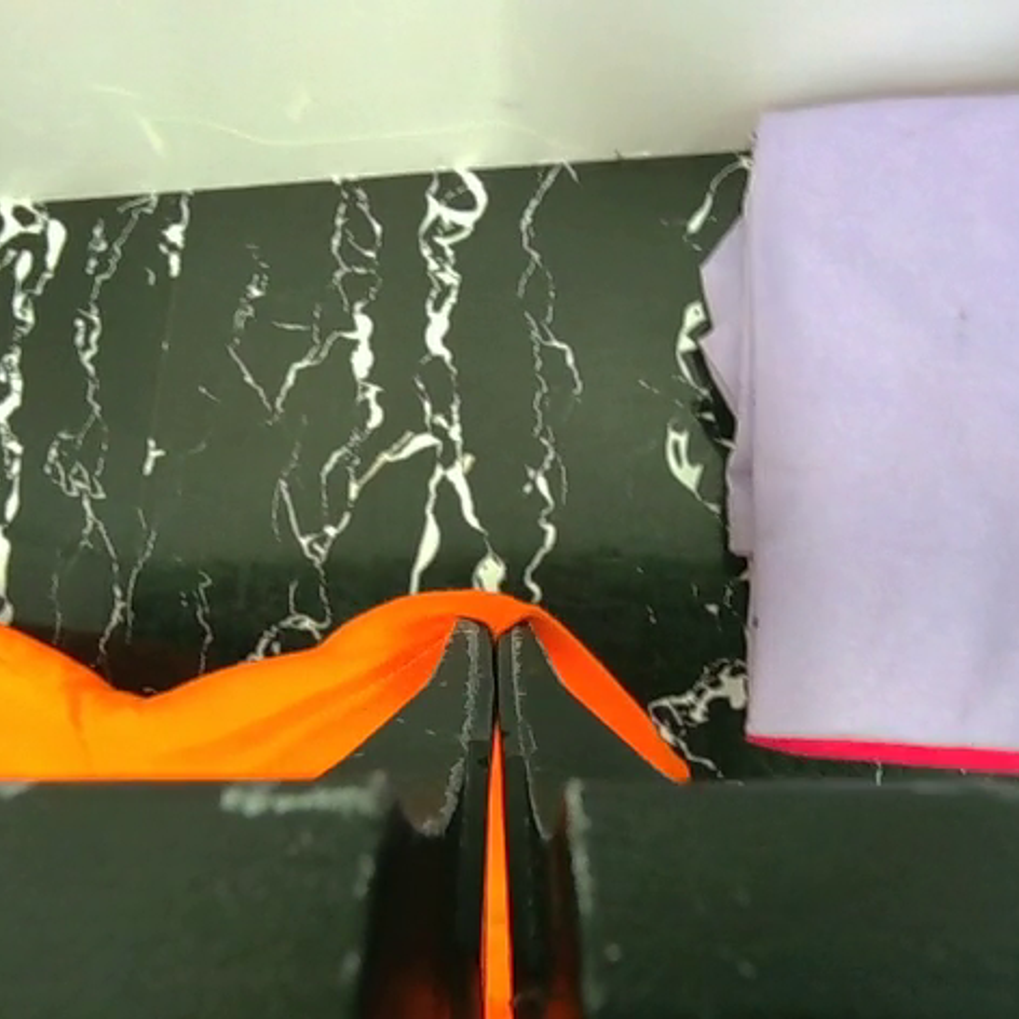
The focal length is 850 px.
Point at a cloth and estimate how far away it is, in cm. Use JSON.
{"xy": [944, 290], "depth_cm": 28.2}
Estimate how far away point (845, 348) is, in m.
0.285
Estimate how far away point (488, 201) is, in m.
0.368
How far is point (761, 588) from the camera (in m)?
0.284
